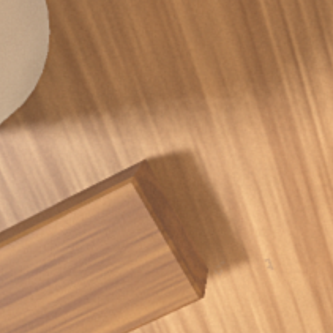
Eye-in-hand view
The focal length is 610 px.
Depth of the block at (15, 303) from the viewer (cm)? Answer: 15.8 cm
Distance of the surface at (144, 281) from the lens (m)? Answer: 0.152 m
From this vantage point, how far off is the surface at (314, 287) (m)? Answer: 0.169 m
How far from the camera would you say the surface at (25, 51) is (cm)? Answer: 13.8 cm
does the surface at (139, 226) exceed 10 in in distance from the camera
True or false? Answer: False
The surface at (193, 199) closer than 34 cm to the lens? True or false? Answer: True
